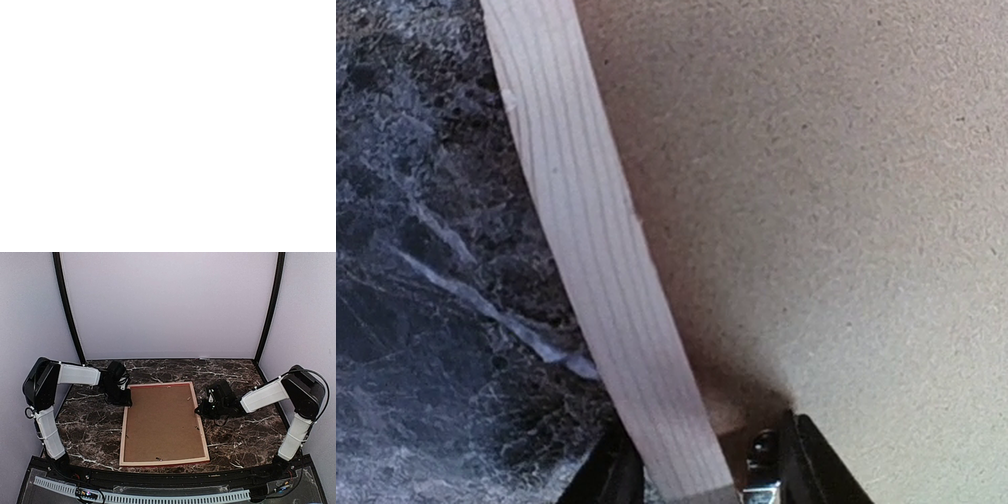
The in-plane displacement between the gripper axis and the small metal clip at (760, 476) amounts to 1.2 cm to the right and 1.9 cm down.
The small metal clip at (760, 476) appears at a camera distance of 10.0 cm.
